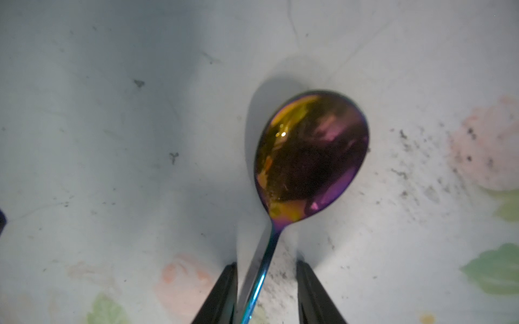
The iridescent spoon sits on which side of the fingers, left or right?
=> Right.
